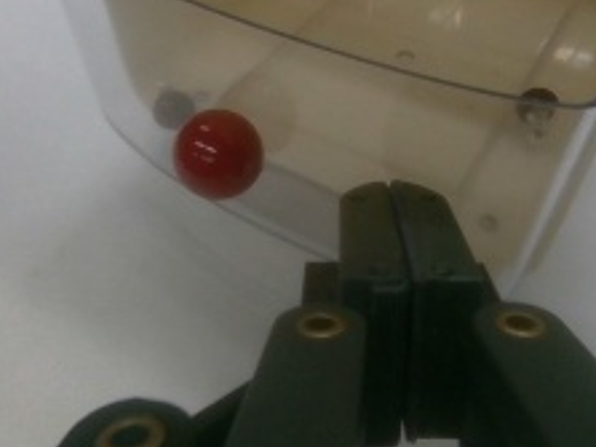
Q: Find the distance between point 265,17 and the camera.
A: approximately 20.1 centimetres
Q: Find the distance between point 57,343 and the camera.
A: approximately 15.3 centimetres
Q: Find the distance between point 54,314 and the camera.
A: approximately 15.8 centimetres
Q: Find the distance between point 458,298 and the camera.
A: approximately 6.7 centimetres
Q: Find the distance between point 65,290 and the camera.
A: approximately 16.2 centimetres
